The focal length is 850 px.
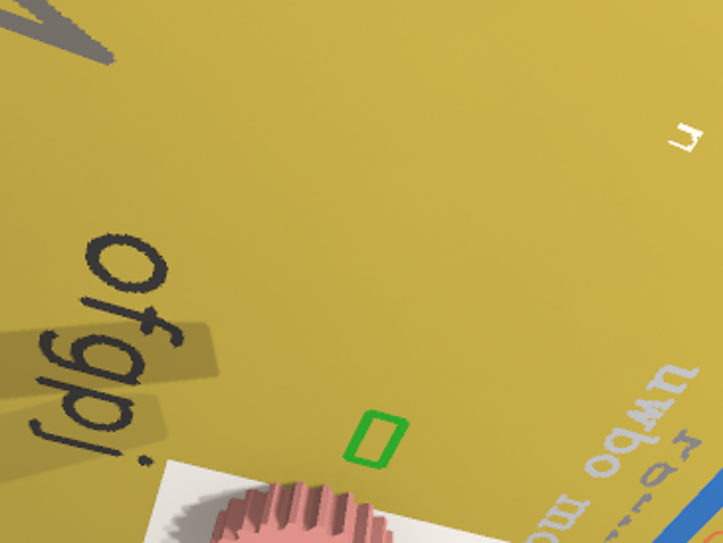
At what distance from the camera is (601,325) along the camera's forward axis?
172 mm

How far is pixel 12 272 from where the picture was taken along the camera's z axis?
0.180 metres

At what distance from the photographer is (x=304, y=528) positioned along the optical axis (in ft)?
0.675

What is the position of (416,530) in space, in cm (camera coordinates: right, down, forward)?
(1.5, 6.8, 22.2)

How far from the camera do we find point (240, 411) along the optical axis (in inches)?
7.83

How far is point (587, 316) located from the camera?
17.1 centimetres

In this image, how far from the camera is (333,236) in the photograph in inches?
6.52

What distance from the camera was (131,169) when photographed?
161 millimetres

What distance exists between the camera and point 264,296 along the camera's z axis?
0.580 ft

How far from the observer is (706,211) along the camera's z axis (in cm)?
15.2
